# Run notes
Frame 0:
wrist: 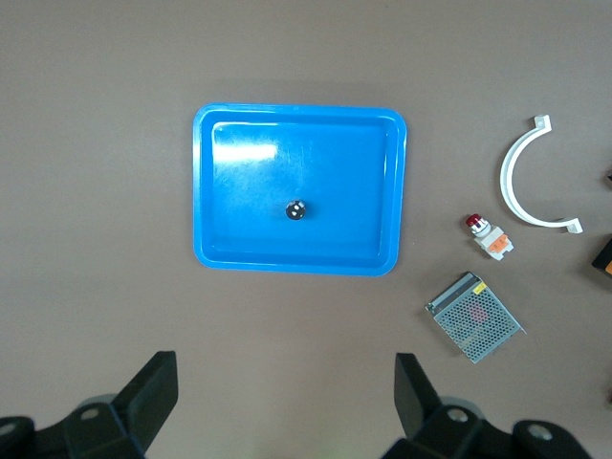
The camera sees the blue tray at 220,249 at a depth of 0.63 m.
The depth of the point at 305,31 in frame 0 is 0.57 m.
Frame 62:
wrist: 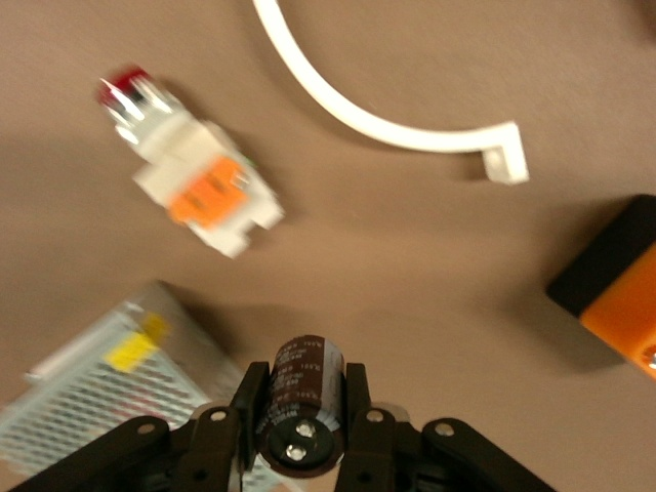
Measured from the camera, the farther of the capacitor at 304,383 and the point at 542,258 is the point at 542,258.
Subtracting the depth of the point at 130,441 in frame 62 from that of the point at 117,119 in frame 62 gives 0.05 m.
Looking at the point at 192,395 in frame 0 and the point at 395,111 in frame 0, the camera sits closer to the point at 395,111 in frame 0.
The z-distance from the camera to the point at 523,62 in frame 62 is 0.17 m.
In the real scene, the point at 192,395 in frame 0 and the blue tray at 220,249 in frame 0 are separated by 0.28 m, point to point.
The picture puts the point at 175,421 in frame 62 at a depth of 0.18 m.
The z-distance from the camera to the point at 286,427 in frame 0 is 0.68 m.
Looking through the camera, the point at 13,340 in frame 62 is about 0.20 m away.
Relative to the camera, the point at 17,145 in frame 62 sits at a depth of 0.18 m.
